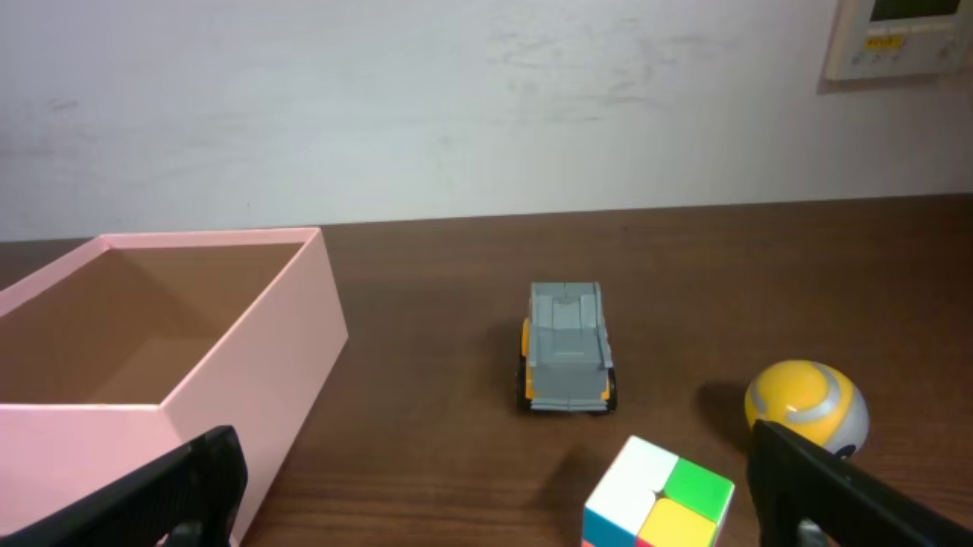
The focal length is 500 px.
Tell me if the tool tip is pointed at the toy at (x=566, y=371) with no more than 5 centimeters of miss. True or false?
false
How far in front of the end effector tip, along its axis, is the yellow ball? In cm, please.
14.0 centimeters
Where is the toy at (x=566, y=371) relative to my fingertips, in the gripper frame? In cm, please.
4.8 centimeters to the right / 10.1 centimeters down / 16.5 centimeters forward
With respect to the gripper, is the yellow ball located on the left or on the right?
right
